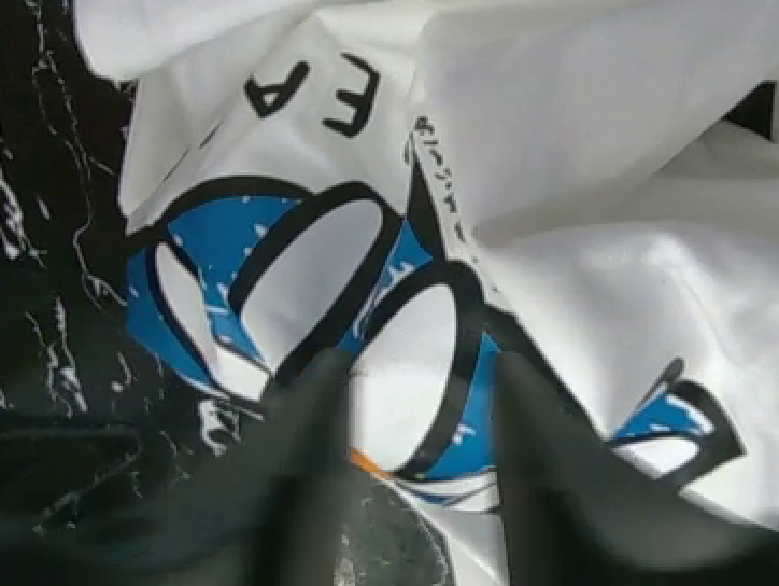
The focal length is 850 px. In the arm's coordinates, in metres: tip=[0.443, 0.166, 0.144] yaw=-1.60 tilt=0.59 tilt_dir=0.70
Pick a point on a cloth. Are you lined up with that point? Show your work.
Cloth: pixel (513, 95)
Spot straight below the gripper: (500, 268)
Offset right in the picture ≈ -0.009 m
Offset up in the picture ≈ 0.030 m
Picture right, in the arm's axes = (cos(yaw), sin(yaw)) = (cos(-1.60), sin(-1.60)) = (-0.029, -1.000)
Picture up, in the arm's axes = (-sin(yaw), cos(yaw)) = (1.000, -0.029)
Move = offset right × picture right + offset up × picture up = -0.009 × (-0.029, -1.000) + 0.030 × (1.000, -0.029) = (0.030, 0.008) m
New position = tip + move = (0.443, 0.166) + (0.030, 0.008) = (0.473, 0.174) m
Length of the move = √(0.030² + 0.008²) = 0.031 m
Lined up (within 0.02 m)? 0.031 ≥ 0.02, so no
